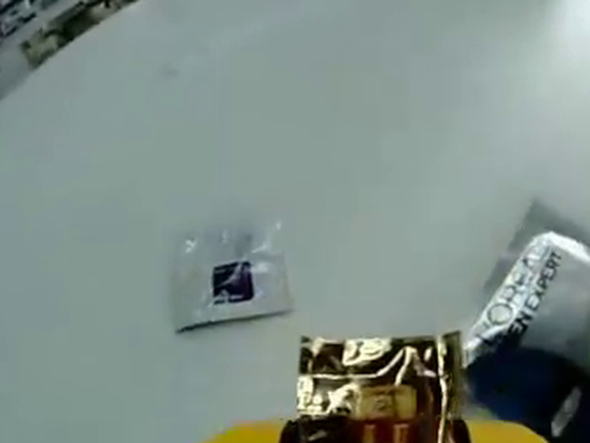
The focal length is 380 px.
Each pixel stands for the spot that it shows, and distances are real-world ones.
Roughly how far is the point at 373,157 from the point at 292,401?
14.7cm

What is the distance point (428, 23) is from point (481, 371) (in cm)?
34.7

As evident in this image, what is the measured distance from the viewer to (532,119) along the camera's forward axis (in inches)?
8.72

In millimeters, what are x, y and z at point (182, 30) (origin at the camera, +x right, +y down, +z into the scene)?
(-166, -267, 462)

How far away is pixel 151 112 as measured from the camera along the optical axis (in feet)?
1.065

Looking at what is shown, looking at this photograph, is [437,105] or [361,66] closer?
[437,105]

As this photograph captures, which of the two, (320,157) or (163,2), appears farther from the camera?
(163,2)

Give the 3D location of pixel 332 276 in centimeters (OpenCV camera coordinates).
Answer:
(1.8, 2.7, 18.0)

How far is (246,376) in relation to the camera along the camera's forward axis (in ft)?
0.520

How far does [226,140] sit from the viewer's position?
266 millimetres

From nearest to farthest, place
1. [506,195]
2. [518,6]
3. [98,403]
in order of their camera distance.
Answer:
1. [98,403]
2. [506,195]
3. [518,6]

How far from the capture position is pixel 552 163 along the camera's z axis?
194 mm

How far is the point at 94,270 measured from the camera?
221 mm

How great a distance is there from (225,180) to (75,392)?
0.524ft

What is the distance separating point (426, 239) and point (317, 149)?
96 millimetres

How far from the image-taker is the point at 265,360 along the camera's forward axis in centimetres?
16.1

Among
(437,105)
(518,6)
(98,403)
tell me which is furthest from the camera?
(518,6)

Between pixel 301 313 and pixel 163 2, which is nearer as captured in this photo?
pixel 301 313

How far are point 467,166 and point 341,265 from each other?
0.099 meters

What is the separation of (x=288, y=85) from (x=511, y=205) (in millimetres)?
197

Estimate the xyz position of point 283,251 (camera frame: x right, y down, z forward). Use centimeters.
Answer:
(-0.6, 1.5, 19.5)

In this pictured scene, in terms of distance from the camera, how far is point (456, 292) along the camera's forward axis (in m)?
0.159

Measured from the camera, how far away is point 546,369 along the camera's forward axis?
0.124 m
